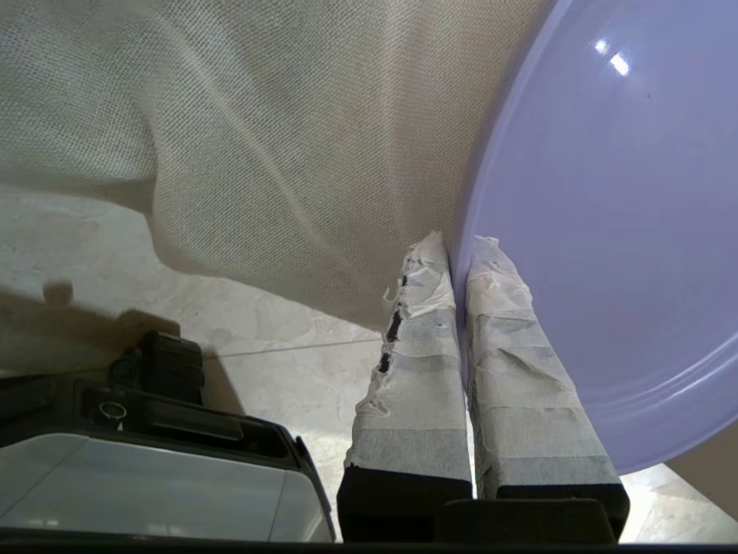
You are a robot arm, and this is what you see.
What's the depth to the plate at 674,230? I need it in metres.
That's 0.168 m.
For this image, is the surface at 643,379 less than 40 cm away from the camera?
yes
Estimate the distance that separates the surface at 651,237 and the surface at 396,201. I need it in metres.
Best guess: 0.094 m.
